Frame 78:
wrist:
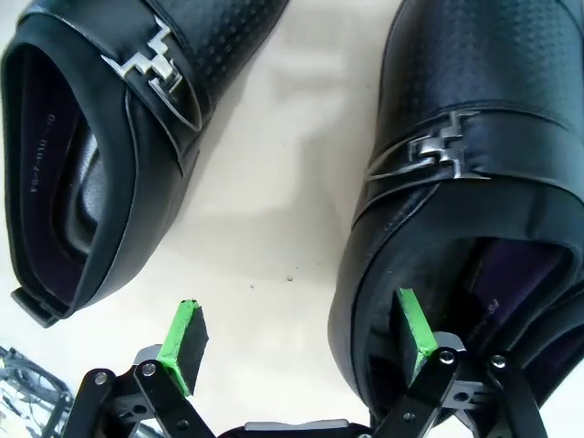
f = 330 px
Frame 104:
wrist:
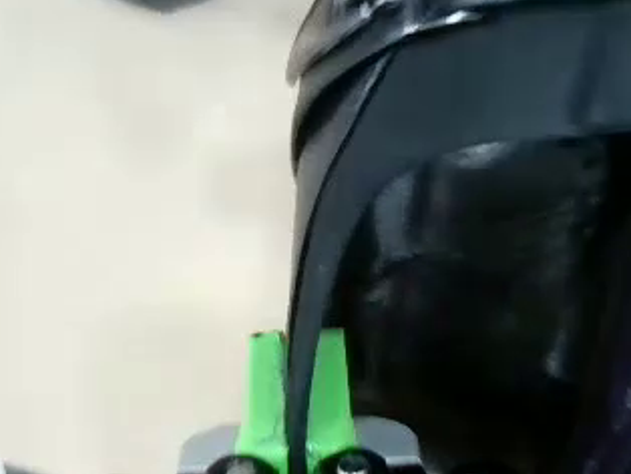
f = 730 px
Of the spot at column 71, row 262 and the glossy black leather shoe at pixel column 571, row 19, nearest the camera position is the glossy black leather shoe at pixel column 571, row 19.
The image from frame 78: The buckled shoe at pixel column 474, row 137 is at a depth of 8.6 cm.
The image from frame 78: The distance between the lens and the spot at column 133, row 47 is 8.2 cm.
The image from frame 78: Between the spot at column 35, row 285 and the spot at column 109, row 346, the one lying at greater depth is the spot at column 109, row 346.
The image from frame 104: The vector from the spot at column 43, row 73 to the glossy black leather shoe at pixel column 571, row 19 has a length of 30.1 cm.
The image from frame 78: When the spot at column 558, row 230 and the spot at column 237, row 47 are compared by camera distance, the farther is the spot at column 237, row 47.
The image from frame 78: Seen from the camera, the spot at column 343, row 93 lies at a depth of 15.6 cm.
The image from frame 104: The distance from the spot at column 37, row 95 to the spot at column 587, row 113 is 30.6 cm.
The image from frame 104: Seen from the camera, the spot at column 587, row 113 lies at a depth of 7.9 cm.
